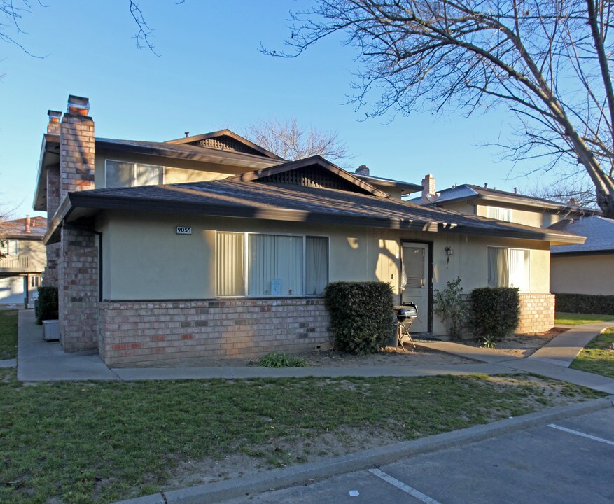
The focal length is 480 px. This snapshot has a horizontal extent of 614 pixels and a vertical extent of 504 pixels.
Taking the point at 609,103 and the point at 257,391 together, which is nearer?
the point at 257,391

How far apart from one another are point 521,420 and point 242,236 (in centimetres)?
574

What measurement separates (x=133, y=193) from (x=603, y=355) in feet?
33.7

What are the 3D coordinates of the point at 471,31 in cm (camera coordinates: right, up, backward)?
(341, 457, -998)

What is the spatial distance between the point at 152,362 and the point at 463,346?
23.3ft

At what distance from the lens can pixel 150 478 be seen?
400cm

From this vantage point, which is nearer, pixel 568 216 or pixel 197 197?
pixel 197 197

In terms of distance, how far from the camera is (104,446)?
15.0 ft

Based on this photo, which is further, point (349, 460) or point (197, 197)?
point (197, 197)

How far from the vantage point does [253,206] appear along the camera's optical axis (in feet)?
29.3

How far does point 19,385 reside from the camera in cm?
668

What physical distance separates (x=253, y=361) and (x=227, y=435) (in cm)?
385

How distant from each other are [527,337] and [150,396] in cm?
1069

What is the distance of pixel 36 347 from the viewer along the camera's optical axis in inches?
396

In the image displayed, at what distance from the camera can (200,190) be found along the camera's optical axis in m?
10.2

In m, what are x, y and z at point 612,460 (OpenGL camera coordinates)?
(3.23, -2.20, -5.10)

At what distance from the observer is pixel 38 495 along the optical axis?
361 cm

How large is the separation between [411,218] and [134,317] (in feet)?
21.3

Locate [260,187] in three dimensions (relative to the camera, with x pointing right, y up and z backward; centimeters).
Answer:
(-118, 166, -1235)

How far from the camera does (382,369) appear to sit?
8.47 metres

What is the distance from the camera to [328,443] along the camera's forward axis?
197 inches

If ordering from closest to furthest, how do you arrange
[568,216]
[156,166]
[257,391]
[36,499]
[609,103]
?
[36,499]
[257,391]
[609,103]
[156,166]
[568,216]

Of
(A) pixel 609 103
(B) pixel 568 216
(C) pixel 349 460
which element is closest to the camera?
(C) pixel 349 460
